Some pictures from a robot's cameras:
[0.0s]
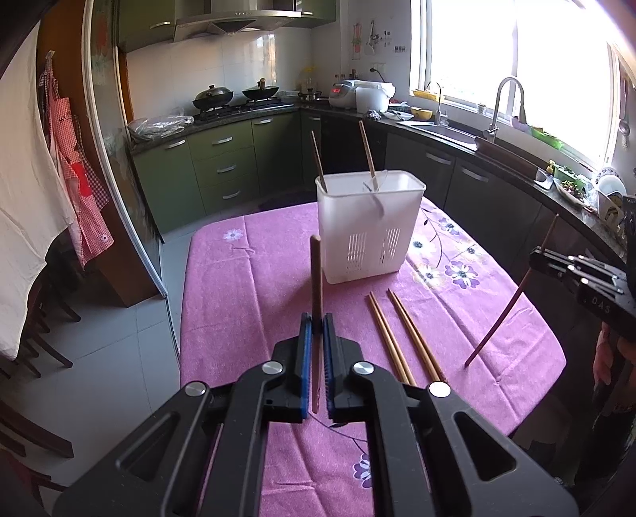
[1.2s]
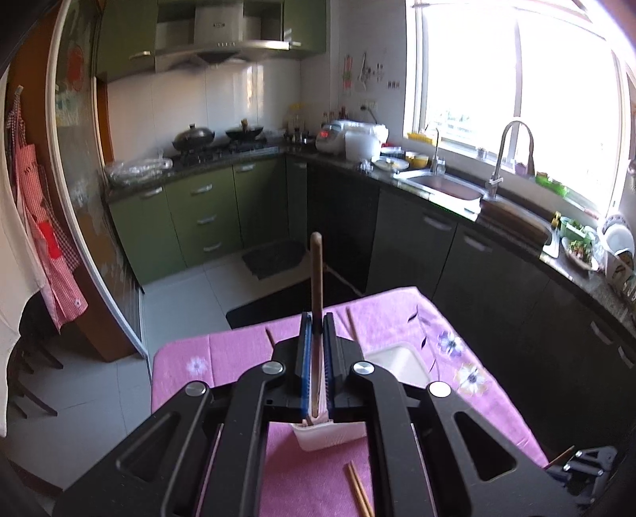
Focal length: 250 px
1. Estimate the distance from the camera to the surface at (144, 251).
54.5 in
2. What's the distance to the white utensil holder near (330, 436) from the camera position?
8.4 in
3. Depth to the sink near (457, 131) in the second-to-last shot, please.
42.9 in
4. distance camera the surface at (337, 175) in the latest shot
49.8 in
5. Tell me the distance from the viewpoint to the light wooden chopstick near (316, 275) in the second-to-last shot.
4.7 in
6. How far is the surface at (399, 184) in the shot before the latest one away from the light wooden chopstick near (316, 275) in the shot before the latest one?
11.2 in
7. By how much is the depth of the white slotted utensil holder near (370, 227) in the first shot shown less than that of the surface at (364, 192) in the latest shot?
32.4 in
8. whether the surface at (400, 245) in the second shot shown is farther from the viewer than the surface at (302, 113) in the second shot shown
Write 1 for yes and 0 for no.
0
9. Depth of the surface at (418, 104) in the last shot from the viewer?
51.5 in
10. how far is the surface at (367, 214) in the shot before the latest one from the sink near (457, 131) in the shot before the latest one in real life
50.4 in
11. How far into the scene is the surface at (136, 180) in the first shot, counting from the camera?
51.5 in
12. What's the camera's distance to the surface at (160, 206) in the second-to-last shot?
59.1 in
